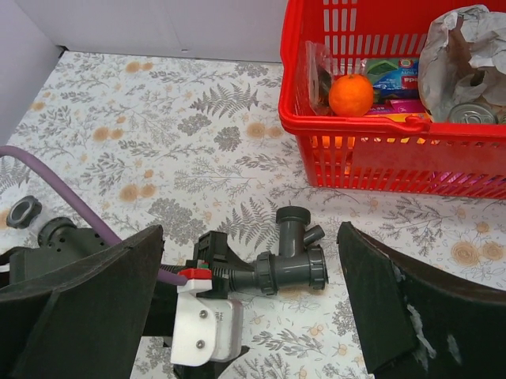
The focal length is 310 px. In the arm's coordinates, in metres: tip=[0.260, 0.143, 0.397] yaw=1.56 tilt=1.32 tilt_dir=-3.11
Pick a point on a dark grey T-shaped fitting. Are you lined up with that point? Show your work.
Dark grey T-shaped fitting: pixel (292, 219)
Where the gripper would land if lowered vertically: (293, 307)
Gap right in the image ≈ 0.008 m
Gap up in the image ≈ 0.128 m
Image right, in the arm's axes = (cos(yaw), sin(yaw)) = (cos(1.56), sin(1.56)) = (0.011, 1.000)
Image up, in the arm's axes = (-sin(yaw), cos(yaw)) = (-1.000, 0.011)
Move = gap right * image right + gap up * image up = 0.008 * (0.011, 1.000) + 0.128 * (-1.000, 0.011) = (-0.128, 0.009) m
New position = tip + move = (0.260, 0.143) + (-0.128, 0.009) = (0.132, 0.152) m
Distance to move = sqrt((-0.128)^2 + 0.009^2) = 0.128 m
Lined up (within 0.02 m)? 0.128 >= 0.02, so no
